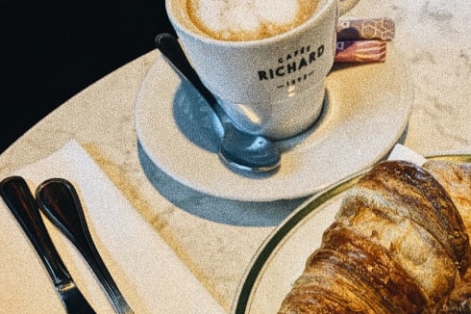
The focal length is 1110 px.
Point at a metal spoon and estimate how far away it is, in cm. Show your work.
Location: (232, 136)
Opposite edges: (158, 36), (265, 170)
Span in pixels = √((265 − 158)² + (170 − 36)²) = 171 px
Real span ≈ 10.3 cm
Distance from the camera = focal length × real span / span in pixels = 1110 × 10.3 / 171 = 66.9 cm
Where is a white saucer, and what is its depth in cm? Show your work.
Location: (305, 156)
Opposite edges: (141, 144), (407, 121)
Span in pixels = √((407 − 141)² + (144 − 121)²) = 267 px
Real span ≈ 16.1 cm
Distance from the camera = focal length × real span / span in pixels = 1110 × 16.1 / 267 = 66.9 cm
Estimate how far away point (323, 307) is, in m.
0.564
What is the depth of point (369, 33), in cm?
70.8
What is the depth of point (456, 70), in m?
0.726
